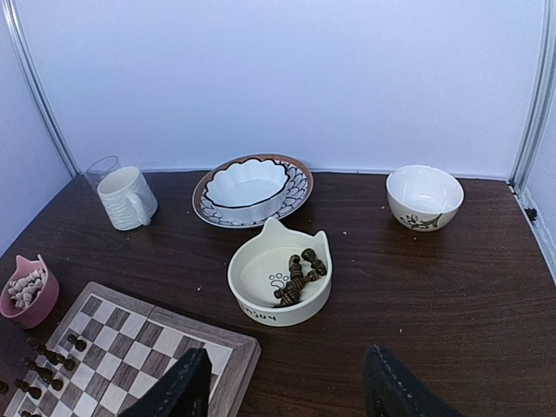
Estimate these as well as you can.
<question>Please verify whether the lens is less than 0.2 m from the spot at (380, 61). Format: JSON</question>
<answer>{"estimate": false}</answer>
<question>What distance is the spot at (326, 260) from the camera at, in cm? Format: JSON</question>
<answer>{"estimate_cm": 36.1}</answer>
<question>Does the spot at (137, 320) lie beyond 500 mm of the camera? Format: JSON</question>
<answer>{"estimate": false}</answer>
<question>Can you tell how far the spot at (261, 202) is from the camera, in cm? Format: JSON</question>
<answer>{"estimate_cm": 42.4}</answer>
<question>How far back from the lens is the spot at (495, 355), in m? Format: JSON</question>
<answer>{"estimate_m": 0.245}</answer>
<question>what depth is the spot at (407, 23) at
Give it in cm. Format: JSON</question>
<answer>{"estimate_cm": 38.6}</answer>
